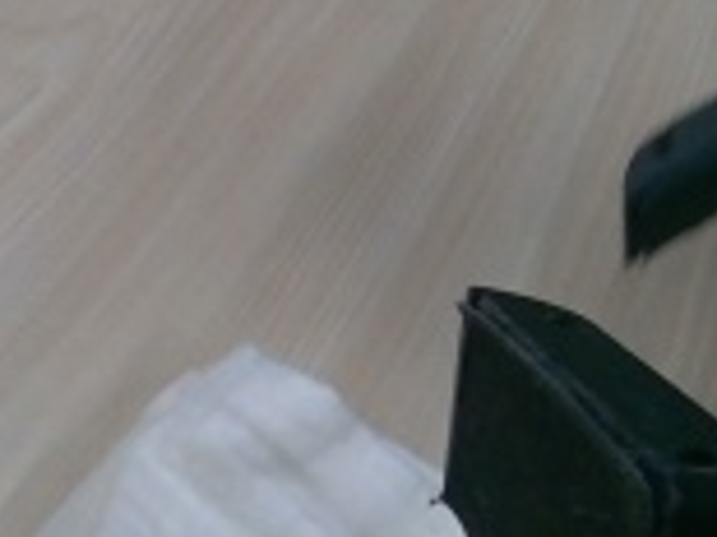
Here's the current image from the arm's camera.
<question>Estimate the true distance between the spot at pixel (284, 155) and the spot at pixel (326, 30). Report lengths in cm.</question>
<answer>About 5.6 cm, straight-line.</answer>
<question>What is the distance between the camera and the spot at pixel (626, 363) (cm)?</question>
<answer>About 9.1 cm.</answer>
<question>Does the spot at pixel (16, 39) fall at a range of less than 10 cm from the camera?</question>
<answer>No</answer>
